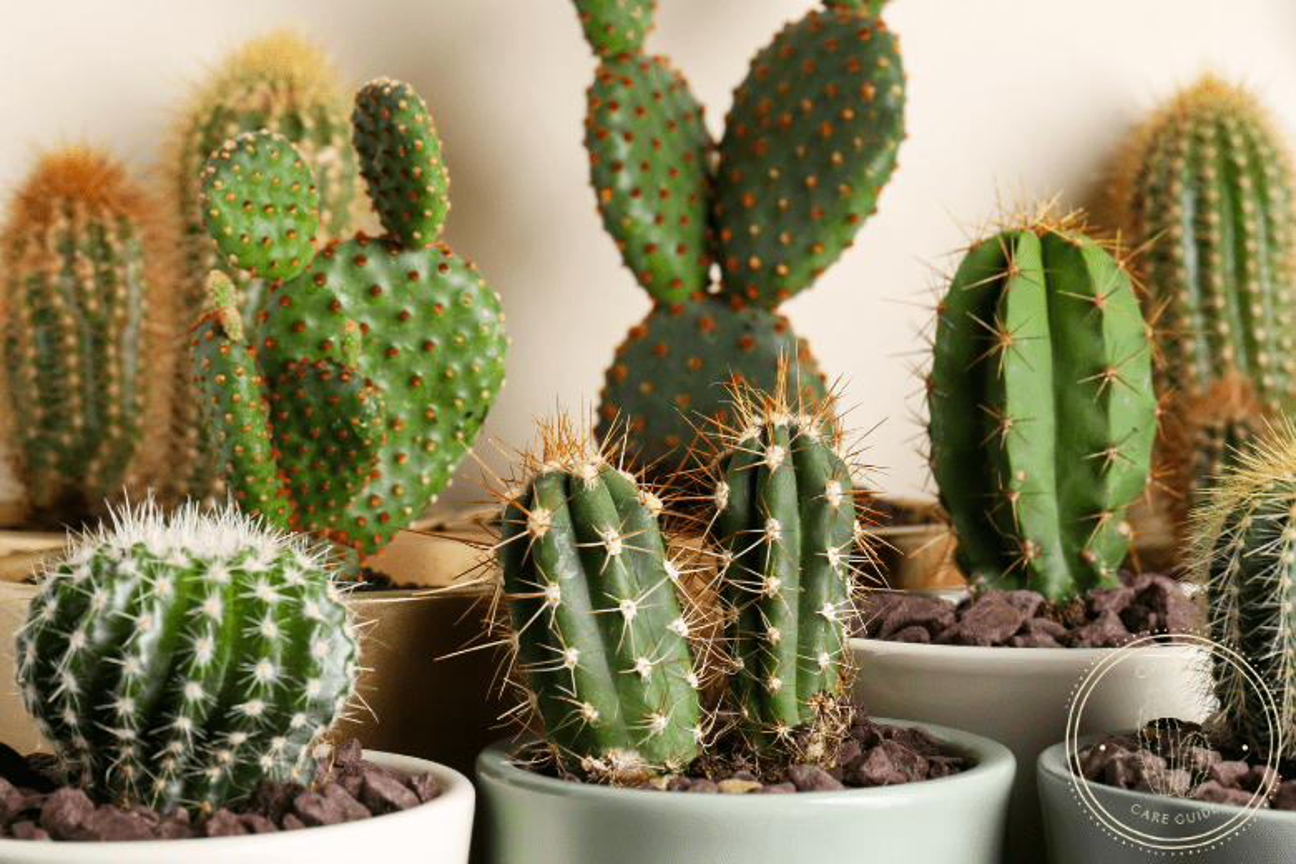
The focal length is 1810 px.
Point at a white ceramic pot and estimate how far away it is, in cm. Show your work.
Pixel: (1027, 700)
Edges: (854, 693), (1207, 703)
Apparent span = √((1207 − 854)² + (703 − 693)²) = 353 px
Real span ≈ 9.0 cm
Depth = focal length × real span / apparent span = 1810 × 9.0 / 353 = 46.1 cm
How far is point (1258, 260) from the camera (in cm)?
65.5
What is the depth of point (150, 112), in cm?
58.6
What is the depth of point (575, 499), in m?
0.406
